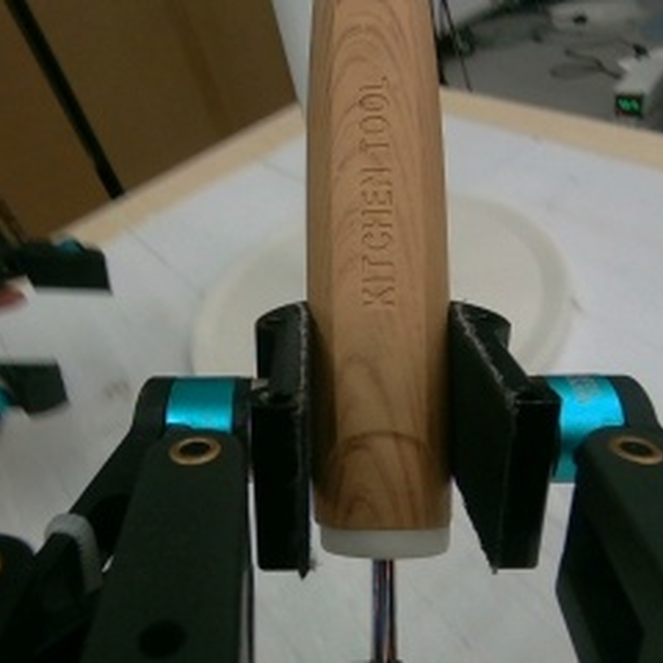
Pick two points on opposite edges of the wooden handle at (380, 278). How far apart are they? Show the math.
Physical size: about 2.0 cm
Edges: (307, 279), (445, 278)
Size in the image = sqrt((445 - 307)^2 + (279 - 278)^2) = 138 px
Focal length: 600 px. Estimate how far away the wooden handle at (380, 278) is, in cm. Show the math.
Depth = focal length * physical size / size in the image = 600 * 2.0 / 138 = 8.7 cm
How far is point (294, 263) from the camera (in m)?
0.380
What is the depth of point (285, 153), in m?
0.528
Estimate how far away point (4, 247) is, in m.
0.289
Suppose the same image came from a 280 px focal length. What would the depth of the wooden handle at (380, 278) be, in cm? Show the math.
Depth = focal length * physical size / size in the image = 280 * 2.0 / 138 = 4.1 cm
